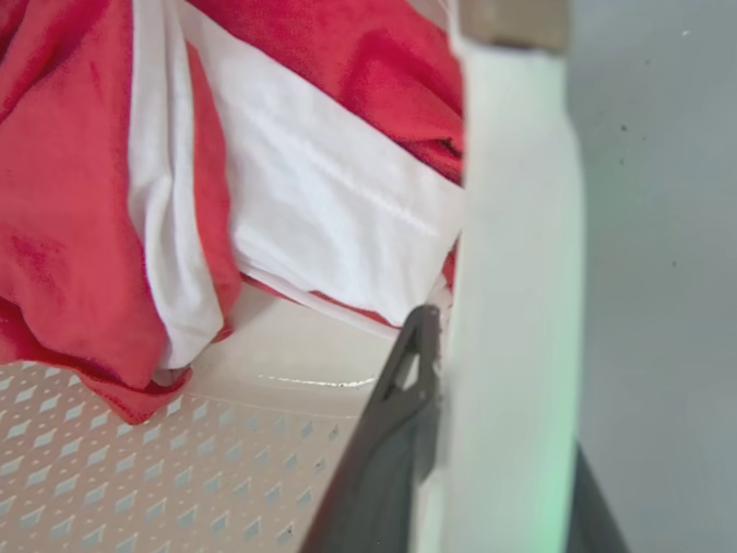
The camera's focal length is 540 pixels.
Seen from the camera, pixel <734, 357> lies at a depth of 20 cm.
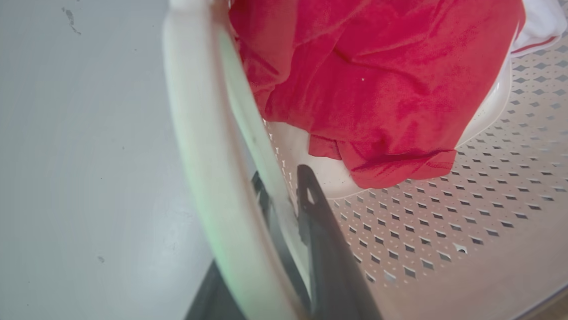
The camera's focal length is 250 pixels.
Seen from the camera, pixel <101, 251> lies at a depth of 43 cm.
